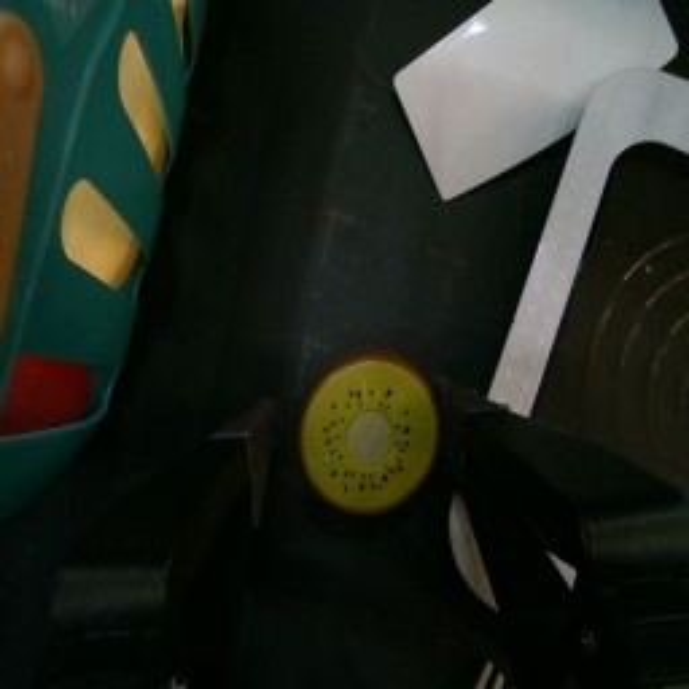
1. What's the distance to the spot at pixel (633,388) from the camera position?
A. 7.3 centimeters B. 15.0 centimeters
B
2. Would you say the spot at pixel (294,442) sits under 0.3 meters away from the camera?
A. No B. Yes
B
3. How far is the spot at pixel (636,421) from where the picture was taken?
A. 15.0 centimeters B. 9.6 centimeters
A
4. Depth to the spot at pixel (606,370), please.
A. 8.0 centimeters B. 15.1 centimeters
B
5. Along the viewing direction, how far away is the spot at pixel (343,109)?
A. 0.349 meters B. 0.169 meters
B
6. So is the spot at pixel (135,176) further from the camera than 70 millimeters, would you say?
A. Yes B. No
A
